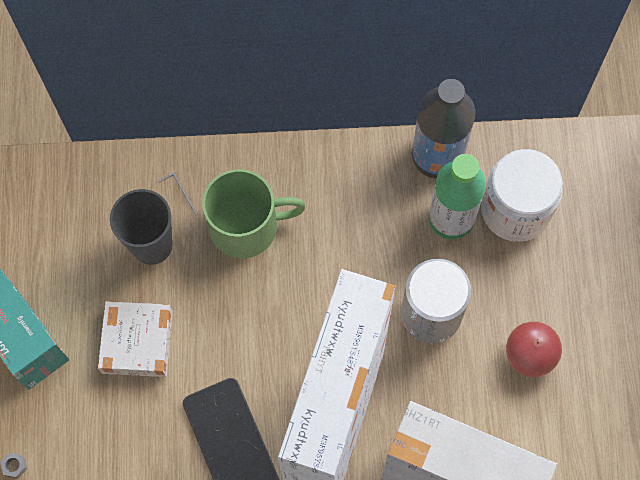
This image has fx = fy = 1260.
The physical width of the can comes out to 0.07 meters.
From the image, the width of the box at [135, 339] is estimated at 0.08 meters.
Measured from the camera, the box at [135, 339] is 1.49 meters away.
